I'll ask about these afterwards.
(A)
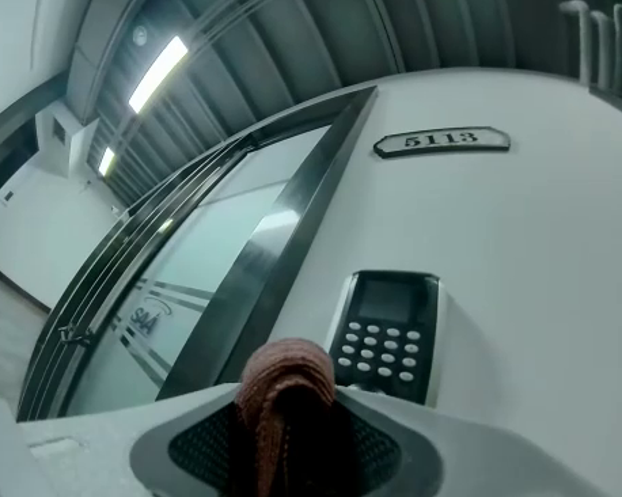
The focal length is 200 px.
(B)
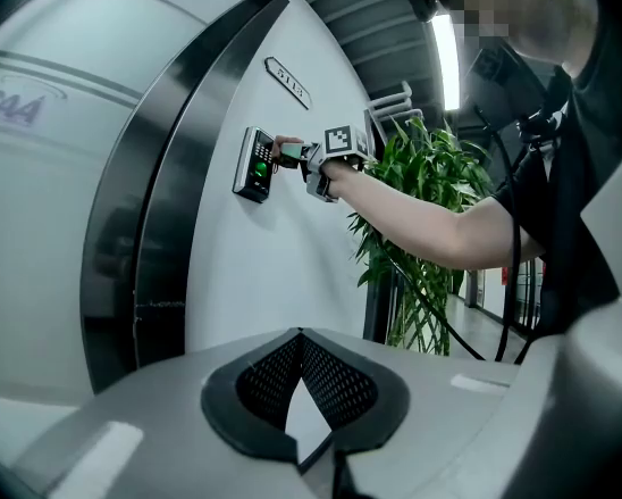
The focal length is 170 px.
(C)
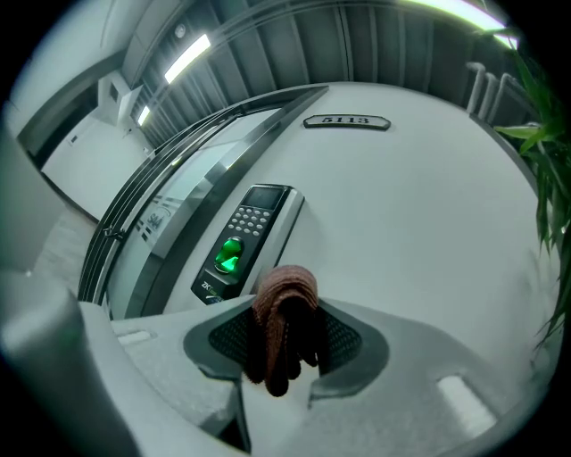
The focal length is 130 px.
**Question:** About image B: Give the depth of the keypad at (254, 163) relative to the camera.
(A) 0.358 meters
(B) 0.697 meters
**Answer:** A

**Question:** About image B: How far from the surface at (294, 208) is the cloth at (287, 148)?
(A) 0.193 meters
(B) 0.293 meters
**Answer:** A

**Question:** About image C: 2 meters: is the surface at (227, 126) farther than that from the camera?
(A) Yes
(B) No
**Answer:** B

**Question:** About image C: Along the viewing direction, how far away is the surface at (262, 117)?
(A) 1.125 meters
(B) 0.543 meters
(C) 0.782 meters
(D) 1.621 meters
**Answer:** C

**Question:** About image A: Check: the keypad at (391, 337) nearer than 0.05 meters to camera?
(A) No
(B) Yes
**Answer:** A

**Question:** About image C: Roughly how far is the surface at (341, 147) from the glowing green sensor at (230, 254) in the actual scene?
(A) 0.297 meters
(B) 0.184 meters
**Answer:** A

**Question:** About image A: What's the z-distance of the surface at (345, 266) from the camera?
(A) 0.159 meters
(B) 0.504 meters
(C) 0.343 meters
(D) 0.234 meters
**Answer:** D

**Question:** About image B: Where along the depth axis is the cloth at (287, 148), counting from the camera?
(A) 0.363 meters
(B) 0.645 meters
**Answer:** A

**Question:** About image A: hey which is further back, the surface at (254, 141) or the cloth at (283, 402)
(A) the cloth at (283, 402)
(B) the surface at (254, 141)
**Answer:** B

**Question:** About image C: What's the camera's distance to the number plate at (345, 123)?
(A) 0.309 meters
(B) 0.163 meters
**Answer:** A

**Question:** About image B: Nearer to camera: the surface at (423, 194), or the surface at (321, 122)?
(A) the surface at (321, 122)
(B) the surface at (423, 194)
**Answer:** B

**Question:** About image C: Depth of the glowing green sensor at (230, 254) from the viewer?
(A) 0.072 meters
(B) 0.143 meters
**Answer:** B

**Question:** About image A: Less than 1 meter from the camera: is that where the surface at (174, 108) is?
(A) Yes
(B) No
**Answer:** B

